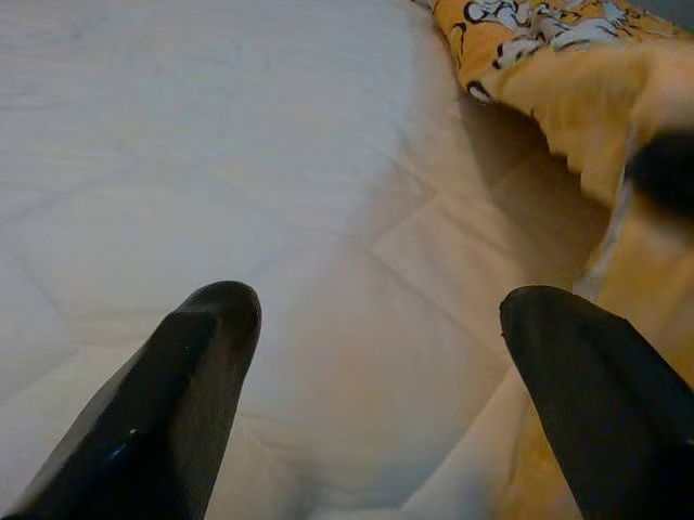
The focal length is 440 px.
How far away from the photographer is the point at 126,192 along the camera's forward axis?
0.252m

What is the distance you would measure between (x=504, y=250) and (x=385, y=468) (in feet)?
0.491

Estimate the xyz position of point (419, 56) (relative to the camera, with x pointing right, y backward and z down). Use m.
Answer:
(0.072, -0.474, -0.228)

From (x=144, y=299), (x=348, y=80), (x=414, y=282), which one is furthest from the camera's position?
(x=348, y=80)

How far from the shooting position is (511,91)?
302mm

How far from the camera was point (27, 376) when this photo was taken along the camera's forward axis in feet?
0.590

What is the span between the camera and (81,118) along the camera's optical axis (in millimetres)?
294

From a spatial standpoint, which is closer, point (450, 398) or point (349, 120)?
point (450, 398)

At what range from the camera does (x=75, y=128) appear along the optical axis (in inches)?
11.22

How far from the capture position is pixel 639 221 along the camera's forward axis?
138 millimetres

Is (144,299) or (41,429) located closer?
(41,429)

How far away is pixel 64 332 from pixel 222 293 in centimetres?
14.1

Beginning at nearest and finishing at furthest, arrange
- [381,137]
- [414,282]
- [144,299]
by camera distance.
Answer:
[144,299] < [414,282] < [381,137]

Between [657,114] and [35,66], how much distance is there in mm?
407

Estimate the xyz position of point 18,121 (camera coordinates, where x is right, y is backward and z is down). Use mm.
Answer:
(-216, -279, -93)

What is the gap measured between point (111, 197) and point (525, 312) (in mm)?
235

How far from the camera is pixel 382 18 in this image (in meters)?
0.566

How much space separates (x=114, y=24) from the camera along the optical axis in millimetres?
417

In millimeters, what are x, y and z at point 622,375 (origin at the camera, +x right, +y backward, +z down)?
(41, -66, 17)

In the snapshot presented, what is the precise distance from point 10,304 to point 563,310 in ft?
0.731

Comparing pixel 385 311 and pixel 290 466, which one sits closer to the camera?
pixel 290 466

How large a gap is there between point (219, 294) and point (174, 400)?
0.116 feet

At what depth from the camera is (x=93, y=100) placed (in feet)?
1.028
